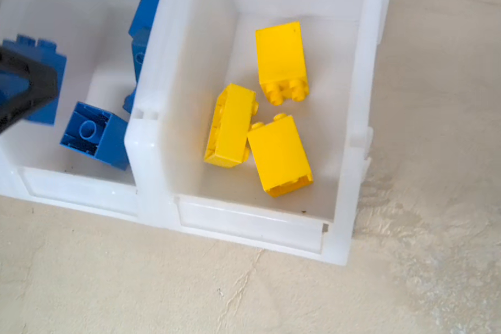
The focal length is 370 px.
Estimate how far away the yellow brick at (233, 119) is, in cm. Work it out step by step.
Physical span ~ 5.2 cm
Edge pixels: (224, 166), (240, 86)
Apparent span = sqrt((240 - 224)**2 + (166 - 86)**2) = 82 px
Distance = focal length * physical span / apparent span = 370 * 5.2 / 82 = 23.5 cm
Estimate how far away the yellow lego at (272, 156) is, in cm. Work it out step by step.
Physical span ~ 3.2 cm
Edge pixels: (255, 162), (303, 147)
Apparent span = sqrt((303 - 255)**2 + (162 - 147)**2) = 50 px
Distance = focal length * physical span / apparent span = 370 * 3.2 / 50 = 23.7 cm
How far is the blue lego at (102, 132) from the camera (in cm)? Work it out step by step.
Physical span ~ 3.3 cm
Edge pixels: (92, 157), (111, 113)
Apparent span = sqrt((111 - 92)**2 + (157 - 113)**2) = 48 px
Distance = focal length * physical span / apparent span = 370 * 3.3 / 48 = 25.4 cm
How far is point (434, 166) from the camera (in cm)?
24.9
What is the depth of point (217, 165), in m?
0.273
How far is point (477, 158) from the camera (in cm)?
24.4
